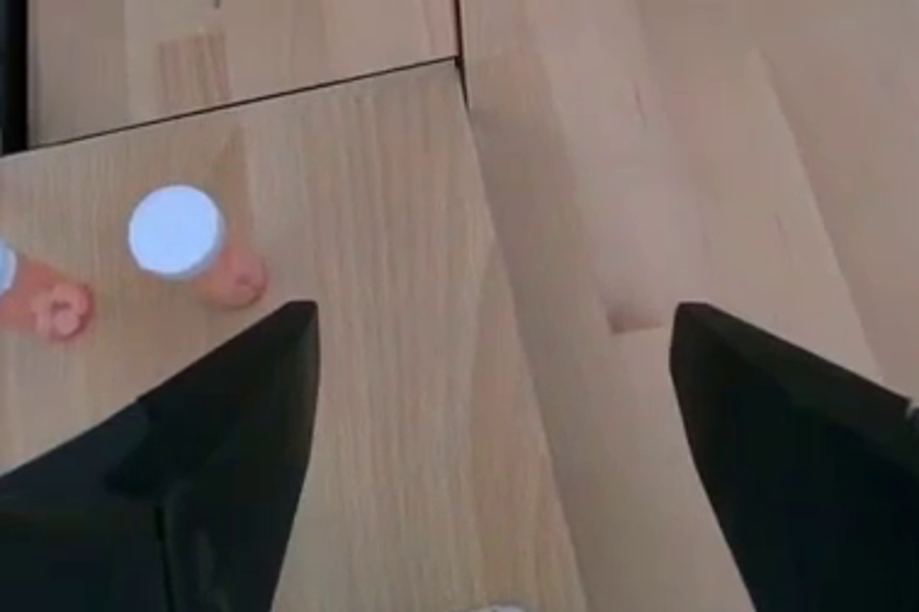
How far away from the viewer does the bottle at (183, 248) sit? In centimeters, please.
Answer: 22.2 cm.
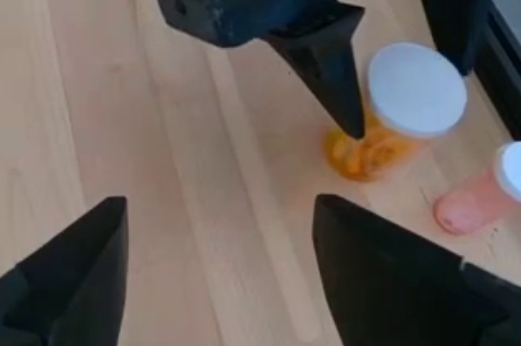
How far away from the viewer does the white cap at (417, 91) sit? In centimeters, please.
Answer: 22.8 cm.
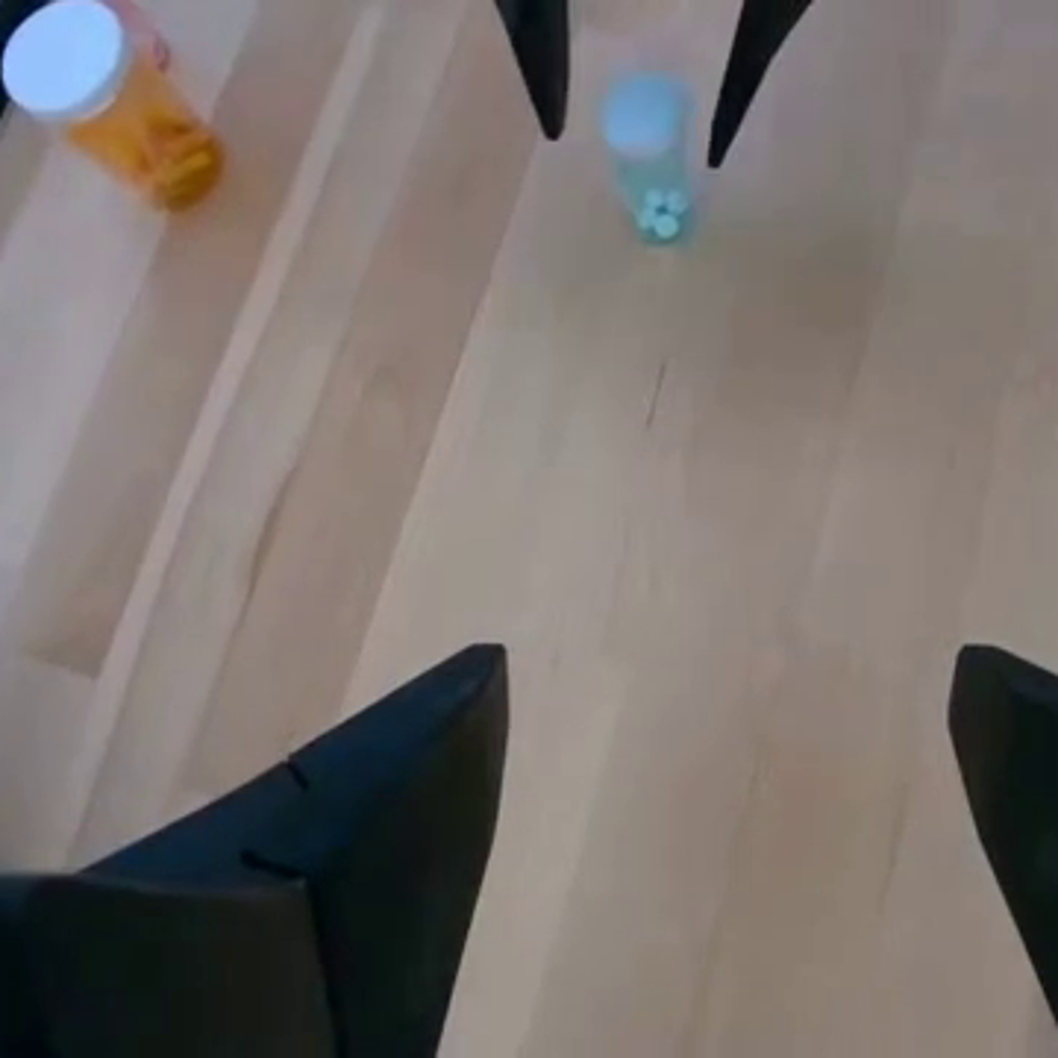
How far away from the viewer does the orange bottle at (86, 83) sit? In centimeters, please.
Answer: 32.1 cm.
